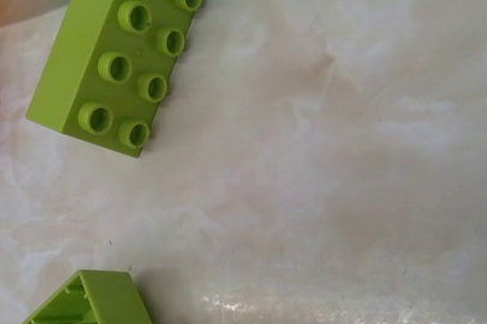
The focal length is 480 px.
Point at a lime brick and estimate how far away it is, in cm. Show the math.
Position in the image: (119, 44)
Opposite edges: (64, 16), (174, 60)
Apparent size = √((174 − 64)² + (60 − 16)²) = 118 px
True size ≈ 3.5 cm
Distance from the camera = focal length × true size / apparent size = 480 × 3.5 / 118 = 14.2 cm
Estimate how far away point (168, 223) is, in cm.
15.0
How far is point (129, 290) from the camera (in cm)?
14.0
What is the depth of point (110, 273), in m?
0.139
